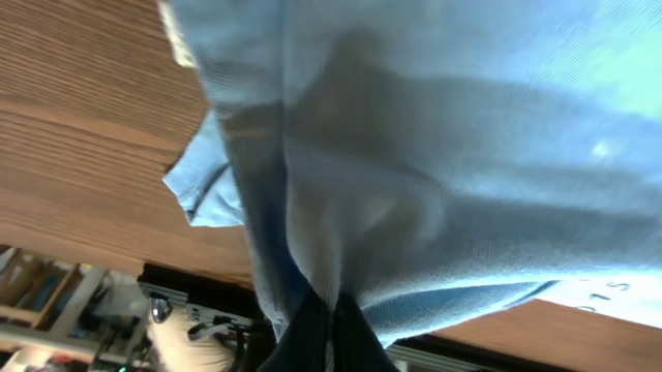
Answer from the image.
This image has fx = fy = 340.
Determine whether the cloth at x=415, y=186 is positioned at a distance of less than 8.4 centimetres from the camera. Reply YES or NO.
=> NO
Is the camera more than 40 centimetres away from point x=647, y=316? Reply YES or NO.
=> NO
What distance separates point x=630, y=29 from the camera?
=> about 10.4 centimetres
